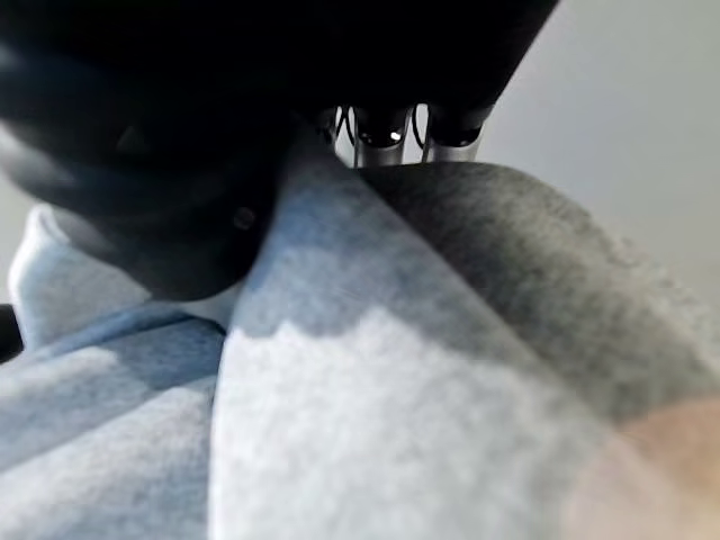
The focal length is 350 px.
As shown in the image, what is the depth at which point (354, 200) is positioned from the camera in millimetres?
68

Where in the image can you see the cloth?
(393,393)

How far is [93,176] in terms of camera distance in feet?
0.193

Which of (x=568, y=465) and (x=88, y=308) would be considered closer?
(x=568, y=465)

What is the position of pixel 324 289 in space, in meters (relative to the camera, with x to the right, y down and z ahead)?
(-0.003, 0.000, 0.064)

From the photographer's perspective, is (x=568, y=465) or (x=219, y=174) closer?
(x=568, y=465)

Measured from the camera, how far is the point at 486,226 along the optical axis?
68 millimetres

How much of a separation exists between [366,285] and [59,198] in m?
0.056

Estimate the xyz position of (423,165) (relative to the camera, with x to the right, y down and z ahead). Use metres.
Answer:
(0.018, -0.027, 0.080)

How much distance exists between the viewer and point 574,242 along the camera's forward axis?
63 mm

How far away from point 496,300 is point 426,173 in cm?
3.3

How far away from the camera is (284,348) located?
6.5 cm

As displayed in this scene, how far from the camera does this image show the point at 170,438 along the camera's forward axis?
0.078 metres

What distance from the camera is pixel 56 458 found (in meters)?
0.079

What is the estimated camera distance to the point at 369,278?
62 mm

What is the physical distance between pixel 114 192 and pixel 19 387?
69mm

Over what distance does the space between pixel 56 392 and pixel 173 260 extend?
0.050 metres

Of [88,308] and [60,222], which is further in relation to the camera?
[88,308]
